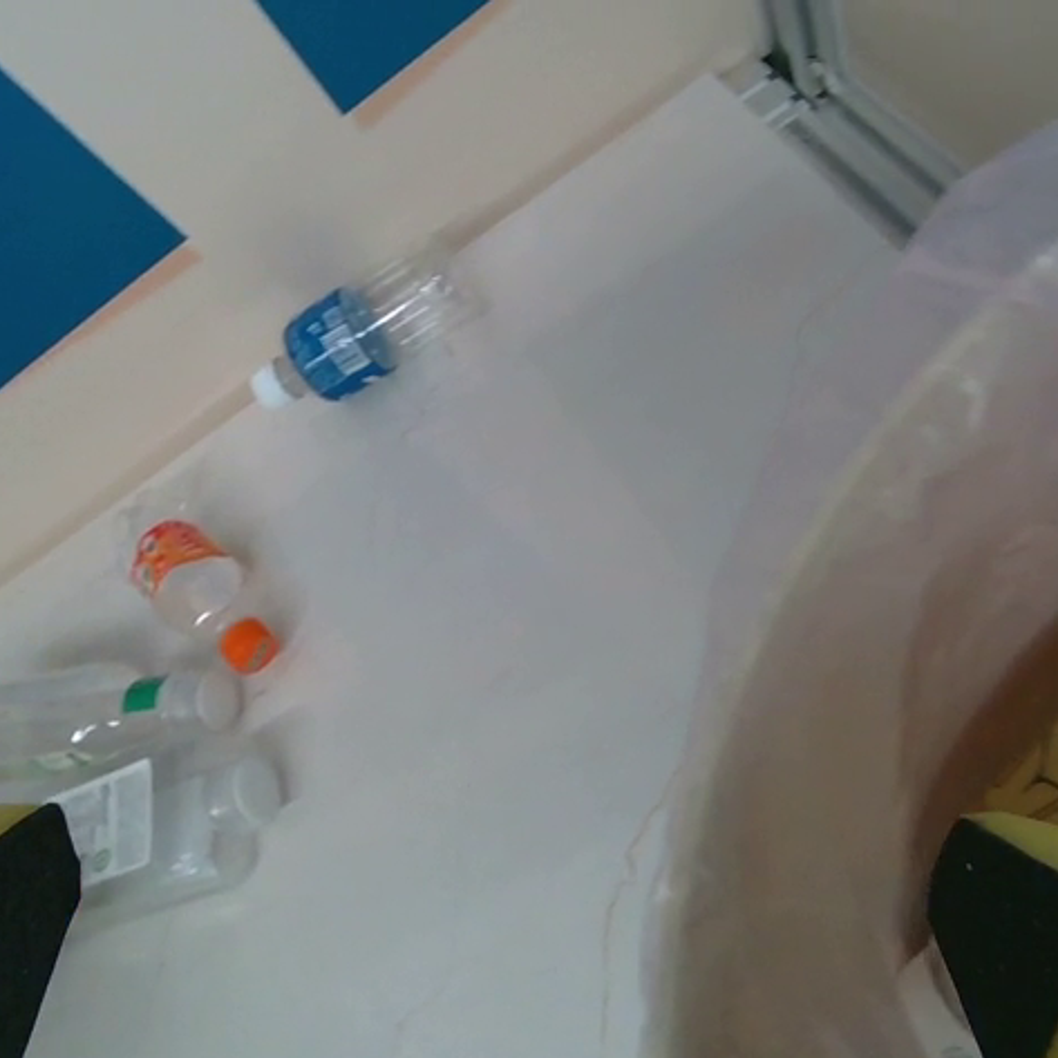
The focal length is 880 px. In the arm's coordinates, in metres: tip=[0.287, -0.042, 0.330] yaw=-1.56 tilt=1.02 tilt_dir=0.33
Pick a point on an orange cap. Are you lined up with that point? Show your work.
Orange cap: at (249, 647)
Where the gripper would land if it went straight down: (859, 951)
Offset right in the picture ≈ -0.308 m
Offset up in the picture ≈ 0.163 m
Picture right, in the arm's axes = (cos(yaw), sin(yaw)) = (cos(-1.56), sin(-1.56)) = (0.011, -1.000)
Picture up, in the arm's axes = (-sin(yaw), cos(yaw)) = (1.000, 0.011)
Move = offset right × picture right + offset up × picture up = -0.308 × (0.011, -1.000) + 0.163 × (1.000, 0.011) = (0.160, 0.310) m
Target = tip + move = (0.287, -0.042) + (0.160, 0.310) = (0.447, 0.268) m
Distance to move = √(0.160² + 0.310²) = 0.349 m
Lined up (within 0.02 m)? 0.349 ≥ 0.02, so no
